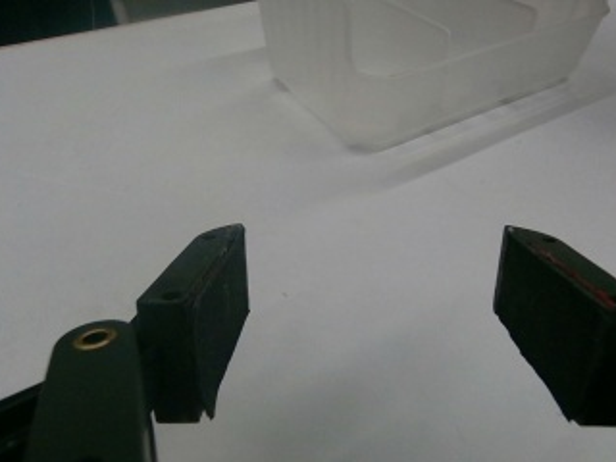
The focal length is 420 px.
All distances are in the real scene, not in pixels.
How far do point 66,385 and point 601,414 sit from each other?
0.285 feet

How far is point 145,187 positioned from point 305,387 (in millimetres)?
187

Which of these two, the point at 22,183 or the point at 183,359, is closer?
the point at 183,359

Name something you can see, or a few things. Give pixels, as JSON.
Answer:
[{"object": "single tray", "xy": [424, 66]}]

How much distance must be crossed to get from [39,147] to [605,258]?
0.417 meters

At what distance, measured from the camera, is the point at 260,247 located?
271 mm

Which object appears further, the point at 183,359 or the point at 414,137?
the point at 414,137

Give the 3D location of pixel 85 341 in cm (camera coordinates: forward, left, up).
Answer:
(7.0, 3.6, -1.8)

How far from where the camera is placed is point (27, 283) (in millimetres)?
247

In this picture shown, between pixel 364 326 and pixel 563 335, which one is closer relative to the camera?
pixel 563 335

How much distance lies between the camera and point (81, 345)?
0.223ft

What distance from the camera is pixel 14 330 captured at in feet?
0.744

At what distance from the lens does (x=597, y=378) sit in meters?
0.069

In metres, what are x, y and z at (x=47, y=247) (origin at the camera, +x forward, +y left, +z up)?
(0.267, 0.161, -0.010)

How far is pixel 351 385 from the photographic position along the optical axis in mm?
207

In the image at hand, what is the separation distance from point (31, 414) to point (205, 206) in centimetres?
23.7

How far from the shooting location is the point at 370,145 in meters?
0.341

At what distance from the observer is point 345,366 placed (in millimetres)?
214
